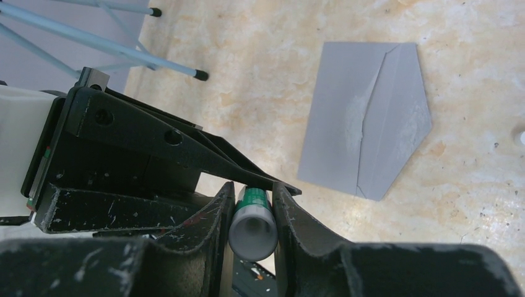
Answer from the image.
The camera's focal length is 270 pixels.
width across the grey envelope located at (369,120)	6.5 inches.
nearer to lens (the grey envelope located at (369,120) / the green label located at (254,197))	The green label.
distance the grey envelope located at (369,120) to the green label located at (254,197)	11.7 inches.
